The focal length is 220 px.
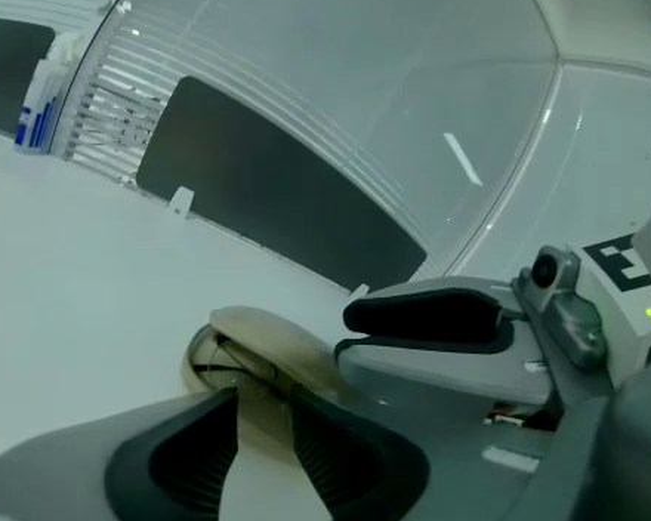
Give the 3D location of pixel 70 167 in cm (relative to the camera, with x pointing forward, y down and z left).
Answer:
(24.4, -20.5, 48.0)

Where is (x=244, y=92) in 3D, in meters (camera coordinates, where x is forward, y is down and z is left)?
(0.384, -0.351, 0.145)

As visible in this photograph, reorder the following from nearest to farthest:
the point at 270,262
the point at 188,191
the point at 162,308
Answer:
the point at 162,308
the point at 188,191
the point at 270,262

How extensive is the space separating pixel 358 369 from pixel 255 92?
20.41 inches

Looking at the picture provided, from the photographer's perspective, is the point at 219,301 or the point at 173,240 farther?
the point at 173,240

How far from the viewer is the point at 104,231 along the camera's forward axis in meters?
0.20

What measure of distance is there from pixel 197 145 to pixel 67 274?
0.34 meters

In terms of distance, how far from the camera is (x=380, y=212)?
601 millimetres

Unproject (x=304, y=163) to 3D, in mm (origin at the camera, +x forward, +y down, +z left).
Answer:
(465, -209, 40)

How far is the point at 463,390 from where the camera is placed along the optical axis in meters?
0.08

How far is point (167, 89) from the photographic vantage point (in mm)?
298

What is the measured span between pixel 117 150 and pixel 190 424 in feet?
1.72

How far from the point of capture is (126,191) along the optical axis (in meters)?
0.32

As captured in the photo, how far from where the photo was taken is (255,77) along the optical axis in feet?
1.25

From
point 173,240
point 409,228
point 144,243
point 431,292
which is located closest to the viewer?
point 431,292

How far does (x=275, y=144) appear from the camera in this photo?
1.386ft

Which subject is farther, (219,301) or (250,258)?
(250,258)

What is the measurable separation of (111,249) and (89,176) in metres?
0.26

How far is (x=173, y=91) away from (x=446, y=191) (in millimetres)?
797

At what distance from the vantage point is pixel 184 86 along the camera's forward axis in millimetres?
301

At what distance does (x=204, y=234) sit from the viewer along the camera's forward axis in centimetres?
38.9

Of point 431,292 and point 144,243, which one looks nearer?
point 431,292

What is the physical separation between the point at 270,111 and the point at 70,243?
0.44m
